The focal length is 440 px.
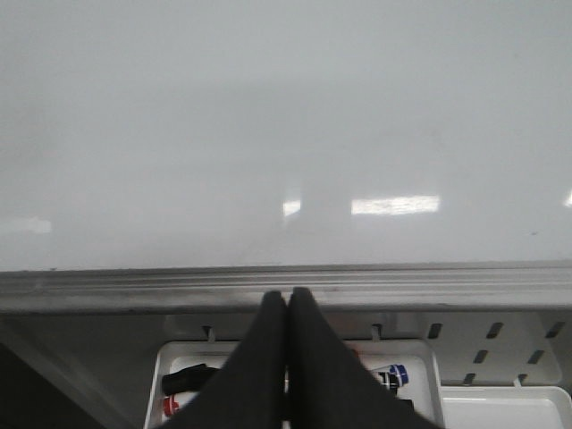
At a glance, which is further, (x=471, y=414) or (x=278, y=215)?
(x=471, y=414)

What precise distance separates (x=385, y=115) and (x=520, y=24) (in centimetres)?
6.2

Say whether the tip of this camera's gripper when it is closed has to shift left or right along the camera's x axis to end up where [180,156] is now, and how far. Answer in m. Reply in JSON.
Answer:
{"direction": "left", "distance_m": 0.049}

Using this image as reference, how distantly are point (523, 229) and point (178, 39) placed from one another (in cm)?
16.4

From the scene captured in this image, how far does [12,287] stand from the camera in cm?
20.1

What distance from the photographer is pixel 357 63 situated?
18.2cm

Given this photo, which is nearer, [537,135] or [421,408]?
[537,135]

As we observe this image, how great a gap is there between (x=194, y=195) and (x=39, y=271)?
0.263 feet

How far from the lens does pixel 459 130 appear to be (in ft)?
0.591

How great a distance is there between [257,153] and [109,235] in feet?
0.252

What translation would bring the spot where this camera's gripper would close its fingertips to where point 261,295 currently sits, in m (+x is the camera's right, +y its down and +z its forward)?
(-0.013, 0.007, 0.072)

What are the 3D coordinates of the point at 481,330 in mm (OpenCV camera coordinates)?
(130, 85, 300)

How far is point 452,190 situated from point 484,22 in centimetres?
6.7

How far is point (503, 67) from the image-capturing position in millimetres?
176

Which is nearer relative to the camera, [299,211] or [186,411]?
[186,411]

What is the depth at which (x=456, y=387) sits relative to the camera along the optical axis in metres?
0.371

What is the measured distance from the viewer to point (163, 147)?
192mm

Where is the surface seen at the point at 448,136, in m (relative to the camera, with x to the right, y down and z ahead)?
(0.065, -0.028, 0.181)

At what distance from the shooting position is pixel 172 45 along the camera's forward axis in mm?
188

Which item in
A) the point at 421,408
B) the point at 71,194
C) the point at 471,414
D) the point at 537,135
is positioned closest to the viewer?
the point at 537,135

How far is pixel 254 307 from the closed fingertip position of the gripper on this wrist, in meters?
0.075

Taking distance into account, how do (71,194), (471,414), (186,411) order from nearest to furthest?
(186,411), (71,194), (471,414)

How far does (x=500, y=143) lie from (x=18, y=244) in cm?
21.6

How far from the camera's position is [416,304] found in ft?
0.600

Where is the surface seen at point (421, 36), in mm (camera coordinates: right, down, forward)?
(53, -68, 178)

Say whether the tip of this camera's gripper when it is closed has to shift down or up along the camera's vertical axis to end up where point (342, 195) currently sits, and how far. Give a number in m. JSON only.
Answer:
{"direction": "up", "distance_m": 0.036}

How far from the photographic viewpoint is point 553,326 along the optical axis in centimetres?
29.2
